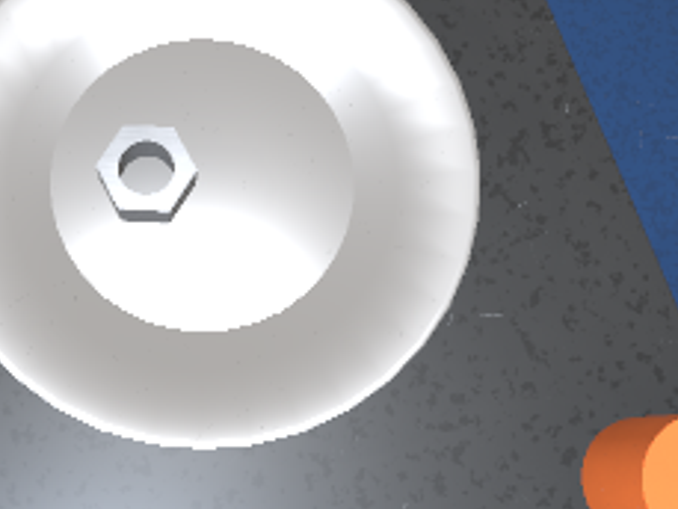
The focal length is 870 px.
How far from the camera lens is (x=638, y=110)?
4.357 ft

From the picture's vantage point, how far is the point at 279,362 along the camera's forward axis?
1.245 ft

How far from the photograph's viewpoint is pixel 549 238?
1.400 ft

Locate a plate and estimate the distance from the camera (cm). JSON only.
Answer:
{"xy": [270, 214], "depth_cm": 40.1}

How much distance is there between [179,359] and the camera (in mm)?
374

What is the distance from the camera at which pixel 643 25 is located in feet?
4.462

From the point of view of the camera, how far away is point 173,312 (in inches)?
15.07

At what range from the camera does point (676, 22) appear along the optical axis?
1.370 m

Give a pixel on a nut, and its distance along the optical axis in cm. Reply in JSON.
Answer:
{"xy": [134, 149], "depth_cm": 38.3}

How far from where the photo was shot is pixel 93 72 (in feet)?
1.310
